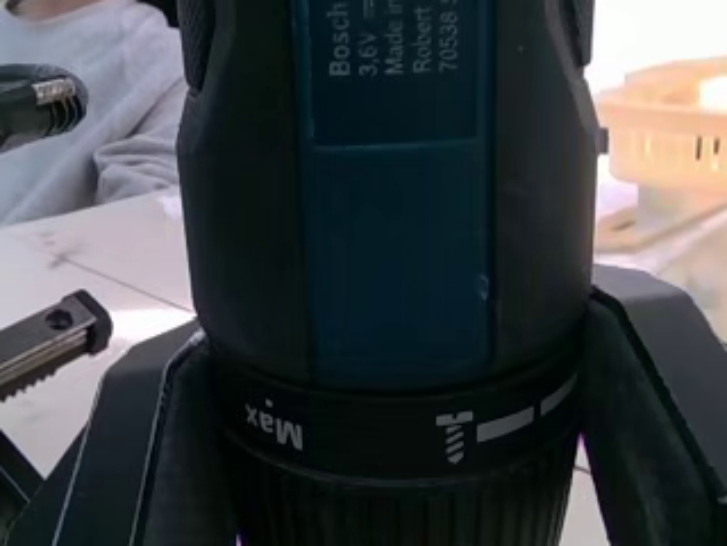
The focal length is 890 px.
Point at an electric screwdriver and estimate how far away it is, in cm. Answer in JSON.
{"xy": [387, 10], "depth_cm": 6.4}
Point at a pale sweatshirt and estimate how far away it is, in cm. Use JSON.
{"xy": [119, 44], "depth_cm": 94.9}
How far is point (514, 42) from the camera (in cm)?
6.5
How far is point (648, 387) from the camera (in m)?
0.069
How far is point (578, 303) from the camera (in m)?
0.079
